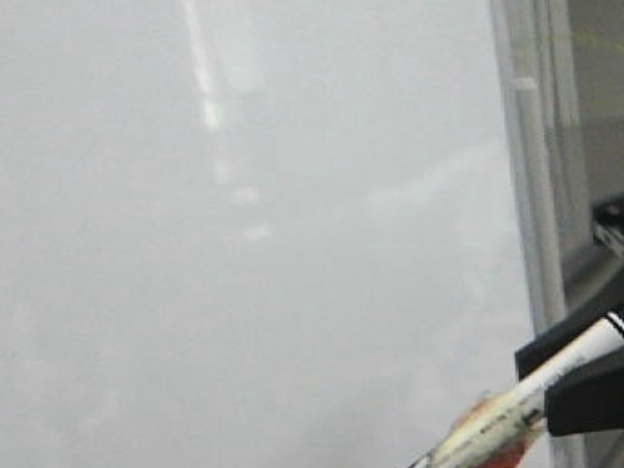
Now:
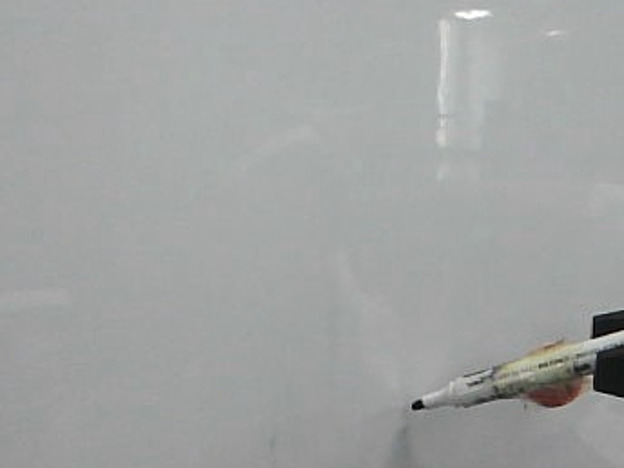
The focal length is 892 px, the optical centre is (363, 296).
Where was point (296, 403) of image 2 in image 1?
out of view
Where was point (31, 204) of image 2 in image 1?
out of view
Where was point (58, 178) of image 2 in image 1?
out of view
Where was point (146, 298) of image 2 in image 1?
out of view
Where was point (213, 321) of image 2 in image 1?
out of view
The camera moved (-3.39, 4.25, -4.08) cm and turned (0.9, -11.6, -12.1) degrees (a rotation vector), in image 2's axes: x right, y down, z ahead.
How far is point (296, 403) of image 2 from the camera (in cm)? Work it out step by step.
Same point in image 1: out of view, so can't triangulate
Estimated depth ≈ 38.4 cm
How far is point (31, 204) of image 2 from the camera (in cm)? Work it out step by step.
Same point in image 1: out of view, so can't triangulate
Estimated depth ≈ 29.1 cm
